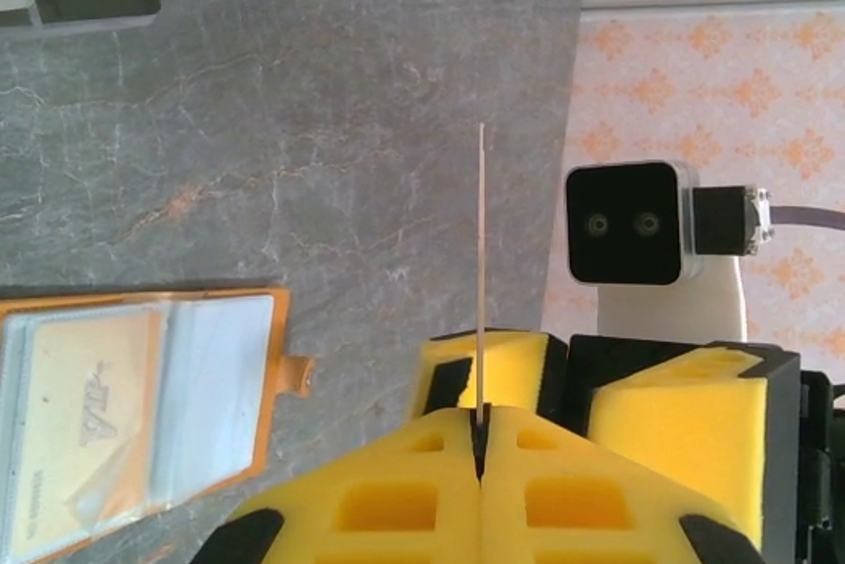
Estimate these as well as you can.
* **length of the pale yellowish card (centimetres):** 8.7
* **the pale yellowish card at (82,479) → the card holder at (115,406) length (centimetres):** 2.9
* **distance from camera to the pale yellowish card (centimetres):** 25.2
